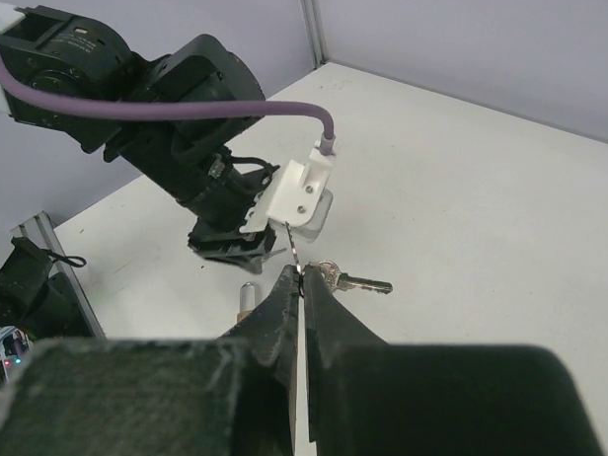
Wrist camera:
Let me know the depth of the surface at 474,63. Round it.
About 67 centimetres
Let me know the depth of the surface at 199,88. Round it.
About 27 centimetres
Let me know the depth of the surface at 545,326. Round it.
About 40 centimetres
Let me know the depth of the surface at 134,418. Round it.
About 3 centimetres
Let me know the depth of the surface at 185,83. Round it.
About 27 centimetres
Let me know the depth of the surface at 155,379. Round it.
About 3 centimetres
